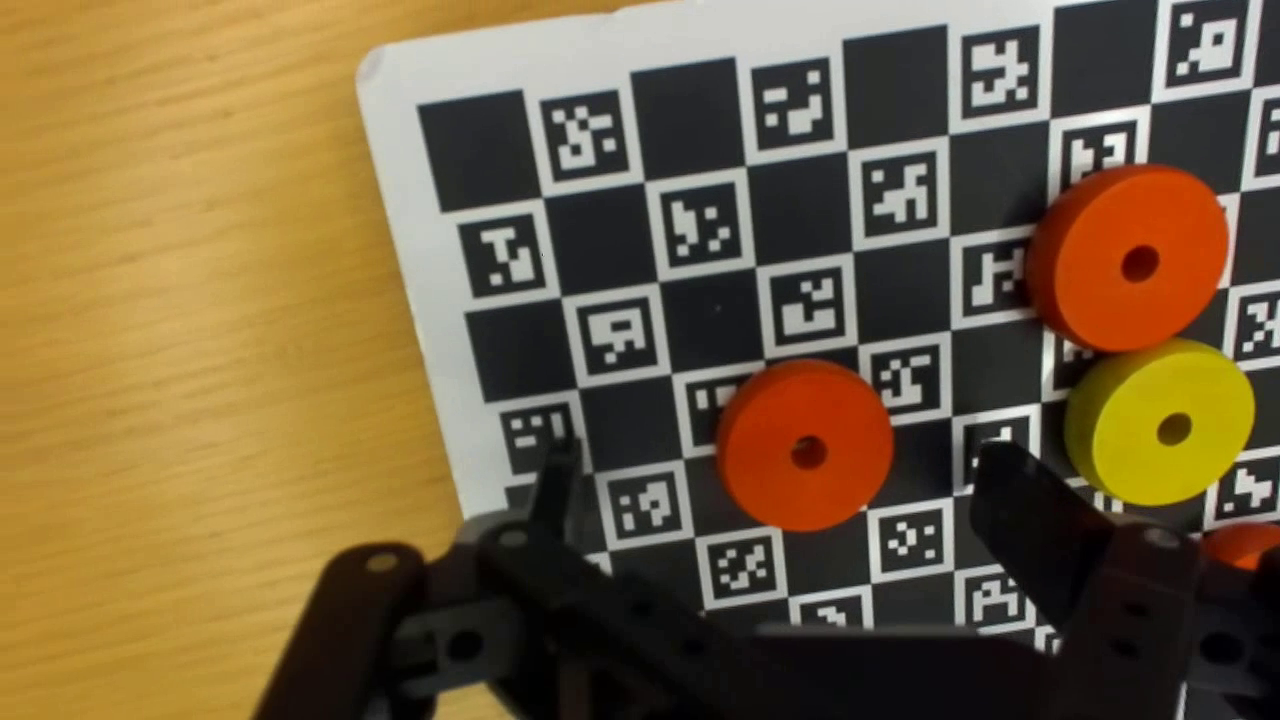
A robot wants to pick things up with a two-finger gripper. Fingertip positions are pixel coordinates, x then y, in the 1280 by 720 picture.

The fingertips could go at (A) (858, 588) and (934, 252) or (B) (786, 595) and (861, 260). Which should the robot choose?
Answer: B

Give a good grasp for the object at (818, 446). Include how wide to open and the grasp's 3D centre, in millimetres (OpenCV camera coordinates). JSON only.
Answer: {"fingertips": [[679, 505], [920, 365]], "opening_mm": 60, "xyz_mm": [33, 16, 159]}

